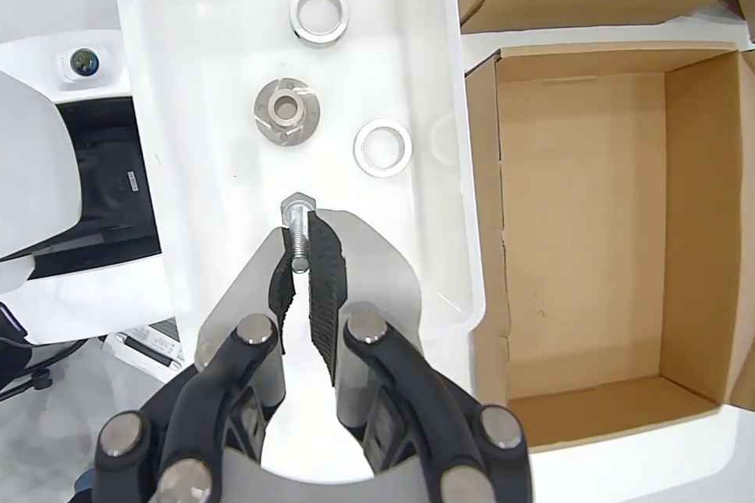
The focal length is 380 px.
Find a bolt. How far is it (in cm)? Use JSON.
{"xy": [299, 221], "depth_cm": 13.0}
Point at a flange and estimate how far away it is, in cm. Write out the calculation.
Location: (287, 110)
Edges: (260, 130), (314, 94)
Size in the image = sqrt((314 - 260)^2 + (130 - 94)^2) = 65 px
True size: about 5.4 cm
Distance from the camera = focal length * true size / size in the image = 380 * 5.4 / 65 = 31.6 cm
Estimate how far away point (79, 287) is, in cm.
68.7
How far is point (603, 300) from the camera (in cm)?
35.4
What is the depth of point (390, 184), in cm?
33.6
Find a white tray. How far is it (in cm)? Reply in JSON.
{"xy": [453, 98], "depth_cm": 23.6}
